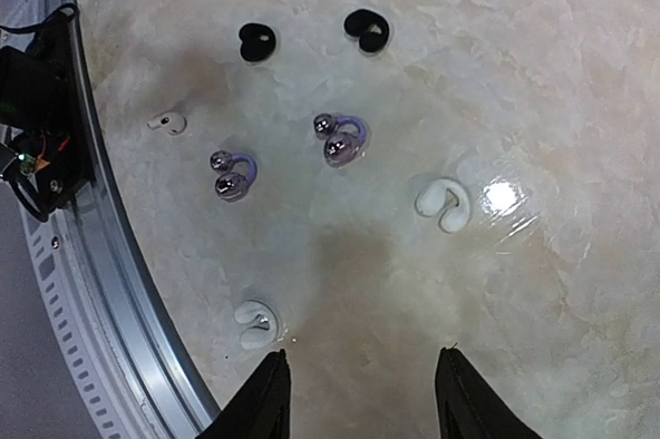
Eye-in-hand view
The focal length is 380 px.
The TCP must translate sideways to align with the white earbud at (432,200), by 4 cm to the right.
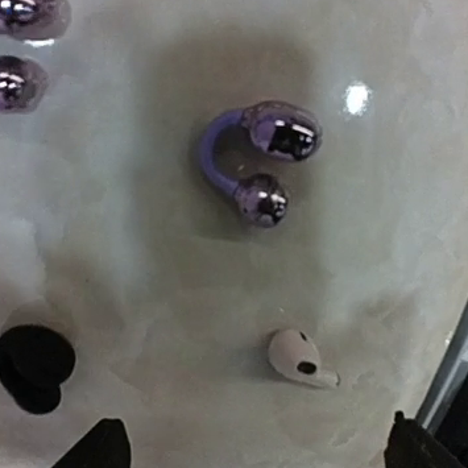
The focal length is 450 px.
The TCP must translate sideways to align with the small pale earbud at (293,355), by 1 cm to the right.
